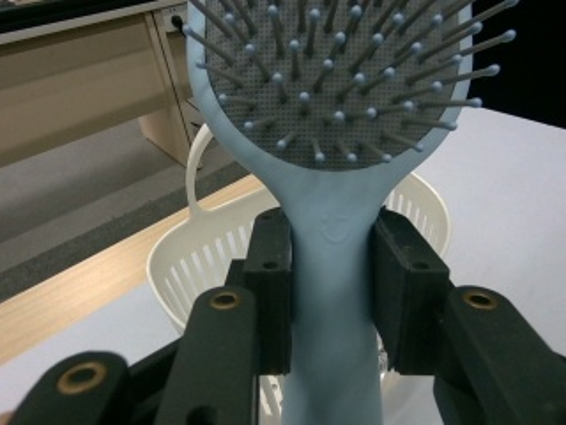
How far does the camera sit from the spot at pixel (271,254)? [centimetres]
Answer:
8.3cm
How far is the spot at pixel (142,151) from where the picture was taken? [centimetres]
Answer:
203.4cm
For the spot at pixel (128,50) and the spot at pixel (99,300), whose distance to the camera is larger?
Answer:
The spot at pixel (128,50)
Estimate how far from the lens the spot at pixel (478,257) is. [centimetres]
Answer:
31.2cm
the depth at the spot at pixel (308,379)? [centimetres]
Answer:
9.4cm
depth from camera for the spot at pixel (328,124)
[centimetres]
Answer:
8.7cm
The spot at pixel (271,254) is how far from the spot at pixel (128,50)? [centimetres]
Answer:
155.9cm
